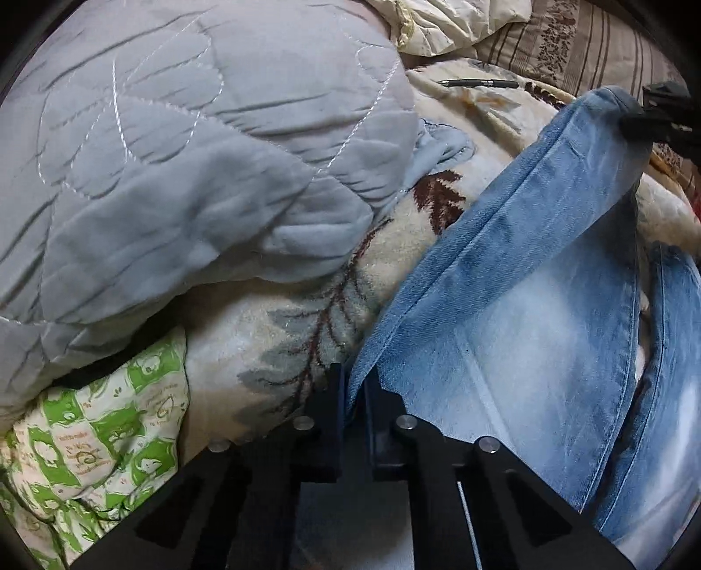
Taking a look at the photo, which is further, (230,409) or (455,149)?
(455,149)

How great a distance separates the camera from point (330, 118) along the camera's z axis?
0.104 metres

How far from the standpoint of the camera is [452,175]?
17.2 cm

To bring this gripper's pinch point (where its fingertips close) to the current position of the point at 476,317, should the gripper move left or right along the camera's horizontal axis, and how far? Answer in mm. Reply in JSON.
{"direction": "right", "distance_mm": 66}

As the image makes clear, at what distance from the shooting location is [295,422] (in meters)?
0.077

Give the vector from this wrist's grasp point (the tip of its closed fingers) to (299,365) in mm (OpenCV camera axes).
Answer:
(-25, -3, 1)

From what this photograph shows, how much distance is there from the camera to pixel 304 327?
14.0cm

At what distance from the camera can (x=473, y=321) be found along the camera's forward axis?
12.7cm

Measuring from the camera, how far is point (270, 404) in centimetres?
12.5

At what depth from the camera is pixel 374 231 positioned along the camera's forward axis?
0.155m

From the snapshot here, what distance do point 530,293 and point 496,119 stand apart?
217 millimetres

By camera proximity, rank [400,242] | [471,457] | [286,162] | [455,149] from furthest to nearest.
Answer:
1. [455,149]
2. [400,242]
3. [286,162]
4. [471,457]

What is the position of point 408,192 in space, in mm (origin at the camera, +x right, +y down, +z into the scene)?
(39, -72, 164)

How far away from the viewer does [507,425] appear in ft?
0.350

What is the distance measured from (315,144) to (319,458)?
0.122m

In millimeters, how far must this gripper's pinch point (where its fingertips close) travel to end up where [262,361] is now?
46

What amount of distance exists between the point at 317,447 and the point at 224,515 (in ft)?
0.113

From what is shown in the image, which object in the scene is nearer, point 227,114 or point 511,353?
point 227,114

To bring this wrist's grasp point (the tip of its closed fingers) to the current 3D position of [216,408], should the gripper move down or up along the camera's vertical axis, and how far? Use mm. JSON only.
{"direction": "down", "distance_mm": 24}

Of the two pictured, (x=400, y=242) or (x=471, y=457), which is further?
(x=400, y=242)

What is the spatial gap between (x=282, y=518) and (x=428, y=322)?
4.04 inches

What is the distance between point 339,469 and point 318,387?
0.060m

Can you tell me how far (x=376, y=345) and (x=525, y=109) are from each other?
1.146 feet

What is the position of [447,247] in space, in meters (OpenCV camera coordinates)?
(0.042, -0.024, 0.109)

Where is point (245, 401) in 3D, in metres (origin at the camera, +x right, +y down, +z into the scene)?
(-0.055, 0.052, 0.127)

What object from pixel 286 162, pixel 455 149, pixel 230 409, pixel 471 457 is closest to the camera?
pixel 471 457

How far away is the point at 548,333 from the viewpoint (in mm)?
122
